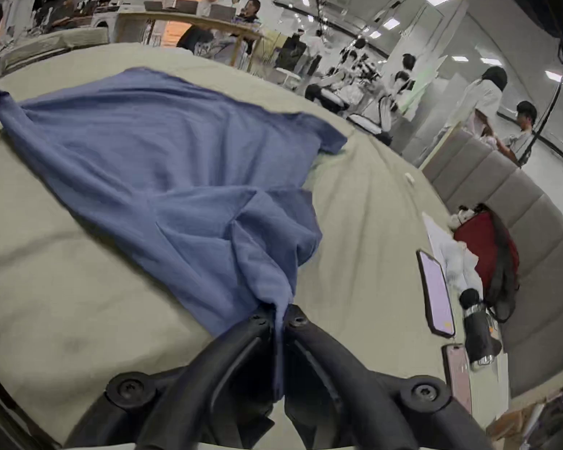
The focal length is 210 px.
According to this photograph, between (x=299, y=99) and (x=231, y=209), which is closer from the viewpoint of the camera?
(x=231, y=209)

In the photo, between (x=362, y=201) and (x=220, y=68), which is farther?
(x=220, y=68)

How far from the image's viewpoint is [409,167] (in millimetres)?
822

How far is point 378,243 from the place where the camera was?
0.283 metres

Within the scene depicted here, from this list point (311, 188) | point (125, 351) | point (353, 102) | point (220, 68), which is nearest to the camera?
point (125, 351)

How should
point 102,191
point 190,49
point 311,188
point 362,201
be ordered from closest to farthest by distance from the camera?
point 102,191, point 311,188, point 362,201, point 190,49

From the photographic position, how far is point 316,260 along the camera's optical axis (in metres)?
0.213

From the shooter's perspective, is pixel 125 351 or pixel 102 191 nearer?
pixel 125 351

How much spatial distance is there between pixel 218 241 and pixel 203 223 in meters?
0.020

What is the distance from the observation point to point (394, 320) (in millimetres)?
199

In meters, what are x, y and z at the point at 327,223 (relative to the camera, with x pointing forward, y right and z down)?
(0.262, 0.059, -0.002)

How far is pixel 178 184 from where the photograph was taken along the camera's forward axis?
0.538 feet

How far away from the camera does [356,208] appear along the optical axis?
32.1 cm

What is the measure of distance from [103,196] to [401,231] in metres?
0.427

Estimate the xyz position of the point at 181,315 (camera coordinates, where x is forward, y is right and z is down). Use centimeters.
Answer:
(12.2, -6.8, 6.2)

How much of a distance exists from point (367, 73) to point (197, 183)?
323.3 cm

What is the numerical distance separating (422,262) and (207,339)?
346 mm

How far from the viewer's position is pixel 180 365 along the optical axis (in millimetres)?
103

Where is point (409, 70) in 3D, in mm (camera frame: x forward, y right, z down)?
(1848, 1688, -2006)

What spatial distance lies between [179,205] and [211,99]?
1.073 ft

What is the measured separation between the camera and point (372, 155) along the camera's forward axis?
2.018 ft

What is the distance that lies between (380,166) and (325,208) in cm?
41.2

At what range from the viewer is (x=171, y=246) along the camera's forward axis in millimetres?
123
